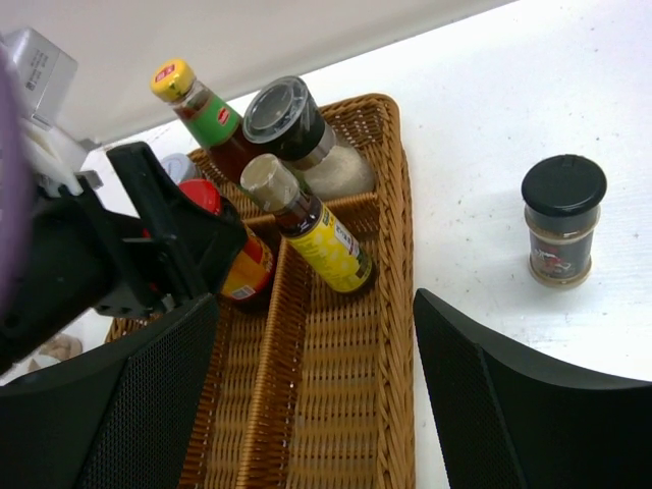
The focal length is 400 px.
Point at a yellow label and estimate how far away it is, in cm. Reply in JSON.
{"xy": [336, 255], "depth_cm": 29.9}
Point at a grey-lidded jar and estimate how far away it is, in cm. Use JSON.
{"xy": [283, 121], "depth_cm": 30.0}
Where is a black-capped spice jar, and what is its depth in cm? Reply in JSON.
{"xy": [564, 187], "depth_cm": 21.7}
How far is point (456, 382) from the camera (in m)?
0.098
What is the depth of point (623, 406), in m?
0.045
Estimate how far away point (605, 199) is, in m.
0.307
